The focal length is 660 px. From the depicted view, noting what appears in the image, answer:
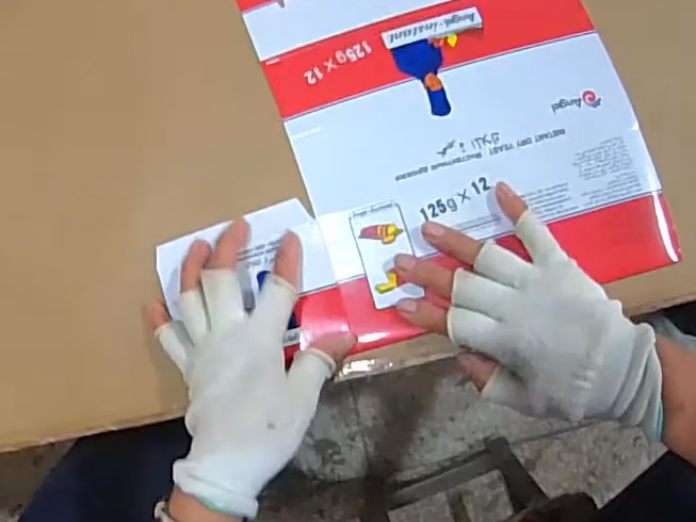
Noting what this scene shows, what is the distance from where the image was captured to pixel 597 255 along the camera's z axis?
396 millimetres

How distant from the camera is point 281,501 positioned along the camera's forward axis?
111.2 centimetres

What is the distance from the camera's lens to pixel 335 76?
1.435ft

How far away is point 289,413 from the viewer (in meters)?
0.362

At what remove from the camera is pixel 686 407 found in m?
0.335

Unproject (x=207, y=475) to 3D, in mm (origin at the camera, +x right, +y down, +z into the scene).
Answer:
(-74, 116, 336)

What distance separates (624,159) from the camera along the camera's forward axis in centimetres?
41.0

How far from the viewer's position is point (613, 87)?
16.56 inches

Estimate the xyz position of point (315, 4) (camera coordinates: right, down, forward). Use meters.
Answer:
(-0.013, -0.182, 0.445)

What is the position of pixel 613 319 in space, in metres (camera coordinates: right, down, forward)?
(0.160, 0.027, 0.368)

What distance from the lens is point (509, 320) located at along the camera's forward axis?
1.228 feet

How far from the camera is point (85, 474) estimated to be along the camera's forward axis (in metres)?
0.558
